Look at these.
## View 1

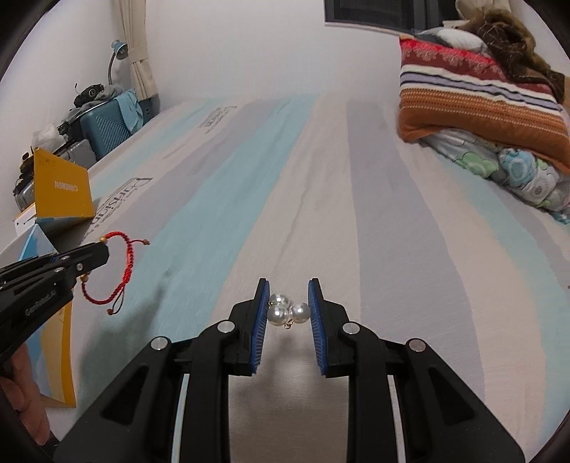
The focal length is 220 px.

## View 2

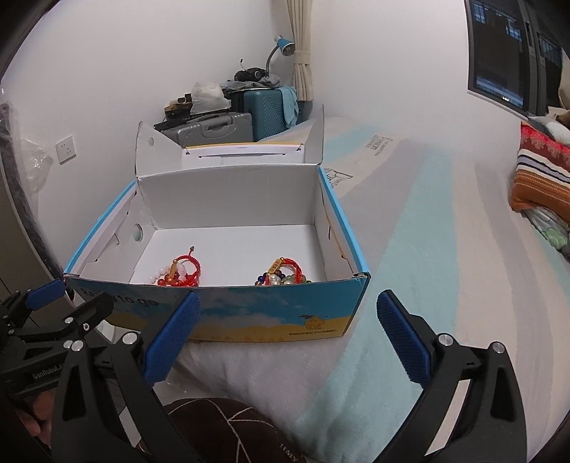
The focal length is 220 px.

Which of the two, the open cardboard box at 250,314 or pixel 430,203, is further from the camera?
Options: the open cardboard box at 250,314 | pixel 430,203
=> pixel 430,203
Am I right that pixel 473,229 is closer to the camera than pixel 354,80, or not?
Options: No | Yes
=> Yes
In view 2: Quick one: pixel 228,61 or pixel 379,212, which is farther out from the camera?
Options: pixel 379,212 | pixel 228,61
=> pixel 228,61
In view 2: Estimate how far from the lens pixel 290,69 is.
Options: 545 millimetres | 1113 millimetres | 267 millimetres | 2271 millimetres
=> 1113 millimetres
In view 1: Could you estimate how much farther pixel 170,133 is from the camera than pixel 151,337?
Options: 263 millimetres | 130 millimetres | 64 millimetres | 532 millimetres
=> 532 millimetres
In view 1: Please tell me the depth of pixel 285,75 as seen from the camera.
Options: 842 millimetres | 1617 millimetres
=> 842 millimetres
